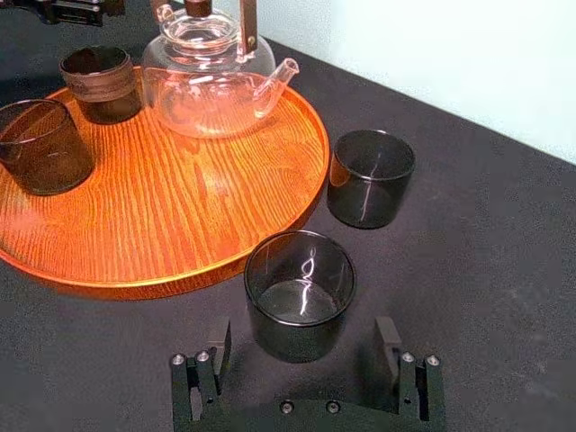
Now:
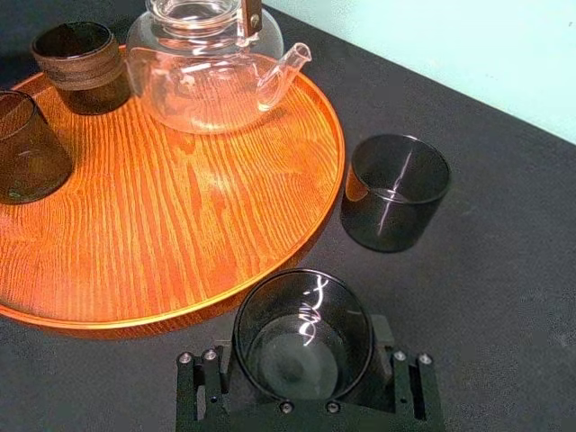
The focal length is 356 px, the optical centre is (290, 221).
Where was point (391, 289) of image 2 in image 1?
[370, 256]
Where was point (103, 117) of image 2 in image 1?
[118, 126]
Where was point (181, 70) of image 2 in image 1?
[189, 82]
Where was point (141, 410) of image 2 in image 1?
[162, 352]
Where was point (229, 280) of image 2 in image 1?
[233, 250]
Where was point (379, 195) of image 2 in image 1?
[358, 175]
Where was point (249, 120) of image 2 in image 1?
[246, 126]
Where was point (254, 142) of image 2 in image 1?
[251, 144]
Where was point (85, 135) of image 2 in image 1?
[103, 140]
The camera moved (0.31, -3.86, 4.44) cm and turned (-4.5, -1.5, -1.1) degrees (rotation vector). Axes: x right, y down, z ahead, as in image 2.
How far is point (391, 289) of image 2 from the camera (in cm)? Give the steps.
Match in image 1: (370, 256)
Lens distortion: small
Corrected for the turn = (370, 256) rotated by (4.5, 1.5, 1.1) degrees = (379, 230)
Parallax in y = 230 − 289 = -59 px
Pixels from centre = 230 − 221 = 9 px
Depth = (focal length × move down − pixels from centre × move ahead) / parallax = (356 × (-3.86) − 9 × 4.44) / (-59) = (-1374.16 − 39.96) / (-59) = -1414.12 / (-59) = 24.0 cm
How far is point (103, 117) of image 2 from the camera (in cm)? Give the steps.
Match in image 1: (118, 126)
Lens distortion: small
Corrected for the turn = (118, 126) rotated by (4.5, 1.5, 1.1) degrees = (127, 93)
Parallax in x = 127 − 103 = 24 px
Pixels from centre = 127 − 290 = -163 px
Depth = (focal length × move right − pixels from centre × move ahead) / parallax = (356 × 0.31 − (-163) × 4.44) / 24 = (110.36 − (-723.72)) / 24 = 834.08 / 24 = 34.8 cm
